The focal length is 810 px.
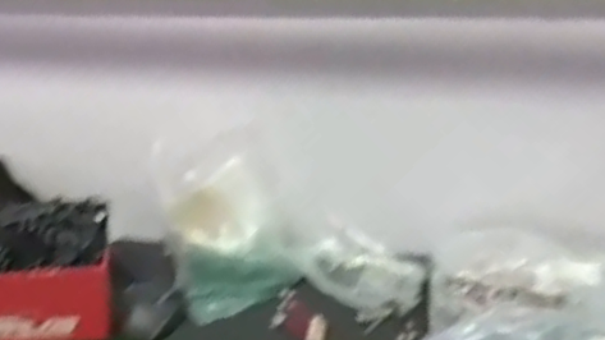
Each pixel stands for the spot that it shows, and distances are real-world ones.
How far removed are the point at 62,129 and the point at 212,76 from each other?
0.926 ft

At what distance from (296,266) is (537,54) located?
43.4 centimetres

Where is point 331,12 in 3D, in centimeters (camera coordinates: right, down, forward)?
(3.9, -22.2, 114.5)

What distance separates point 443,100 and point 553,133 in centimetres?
17.2

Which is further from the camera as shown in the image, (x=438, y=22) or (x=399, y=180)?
(x=399, y=180)

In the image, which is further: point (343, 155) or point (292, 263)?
point (343, 155)

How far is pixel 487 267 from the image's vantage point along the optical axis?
1.029 m

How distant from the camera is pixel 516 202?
1390 mm

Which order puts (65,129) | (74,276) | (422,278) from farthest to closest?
(65,129) > (422,278) > (74,276)

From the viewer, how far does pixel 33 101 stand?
1294 mm

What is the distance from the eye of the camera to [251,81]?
4.101ft

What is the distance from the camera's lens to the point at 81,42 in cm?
121.6

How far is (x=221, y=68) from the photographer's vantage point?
1.237 m

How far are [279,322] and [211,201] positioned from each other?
7.08 inches

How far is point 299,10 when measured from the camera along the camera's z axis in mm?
1151

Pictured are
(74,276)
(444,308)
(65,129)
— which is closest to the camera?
(74,276)

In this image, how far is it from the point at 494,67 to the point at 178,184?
0.483m

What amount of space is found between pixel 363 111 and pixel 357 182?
154 millimetres

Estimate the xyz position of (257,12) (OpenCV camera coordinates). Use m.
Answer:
(-0.066, -0.228, 1.159)

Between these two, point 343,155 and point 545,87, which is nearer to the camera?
point 545,87

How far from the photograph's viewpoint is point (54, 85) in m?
1.272

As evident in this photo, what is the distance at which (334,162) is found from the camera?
136.2 cm

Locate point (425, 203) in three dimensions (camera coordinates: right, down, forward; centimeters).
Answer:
(20.2, 5.7, 141.3)
